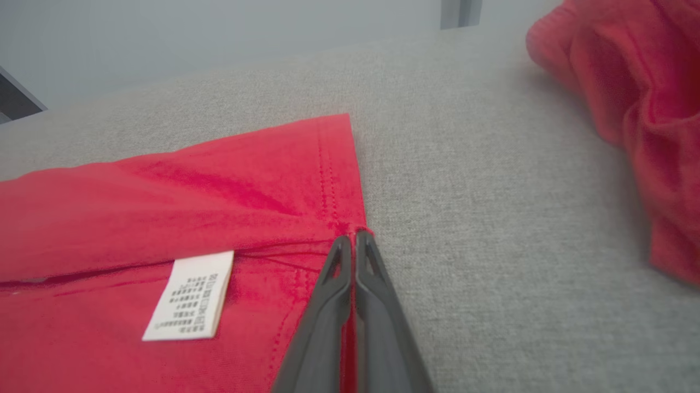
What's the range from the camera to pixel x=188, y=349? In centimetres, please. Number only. 9.0
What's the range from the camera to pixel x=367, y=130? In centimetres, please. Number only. 15.3
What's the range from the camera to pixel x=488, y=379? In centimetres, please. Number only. 8.0
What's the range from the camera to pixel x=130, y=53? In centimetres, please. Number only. 53.1
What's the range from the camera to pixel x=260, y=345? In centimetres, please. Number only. 8.8
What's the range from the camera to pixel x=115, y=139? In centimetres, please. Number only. 20.5
